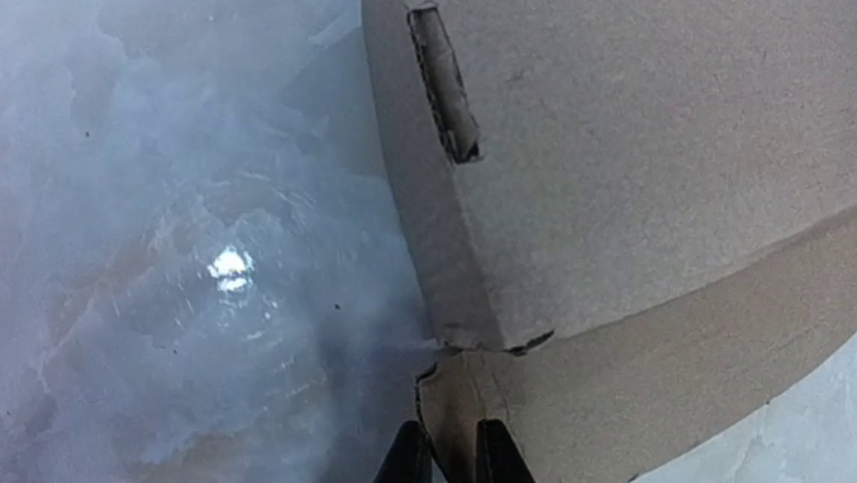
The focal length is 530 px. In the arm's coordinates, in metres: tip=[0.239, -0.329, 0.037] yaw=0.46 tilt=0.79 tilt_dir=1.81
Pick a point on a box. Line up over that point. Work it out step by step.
Box: pixel (651, 104)
Going straight down, the gripper lands at: (427, 421)
Error right in the picture ≈ 0.035 m
Error up in the picture ≈ 0.062 m
Picture right, in the arm's axes = (cos(yaw), sin(yaw)) = (cos(0.46), sin(0.46)) = (0.896, 0.444)
Picture up, in the arm's axes = (-sin(yaw), cos(yaw)) = (-0.444, 0.896)
Move = error right × picture right + error up × picture up = 0.035 × (0.896, 0.444) + 0.062 × (-0.444, 0.896) = (0.004, 0.071) m
New position = tip + move = (0.239, -0.329) + (0.004, 0.071) = (0.243, -0.258) m
Distance to move = √(0.004² + 0.071²) = 0.071 m
Lined up before the move (within 0.02 m)? 0.071 ≥ 0.02, so no
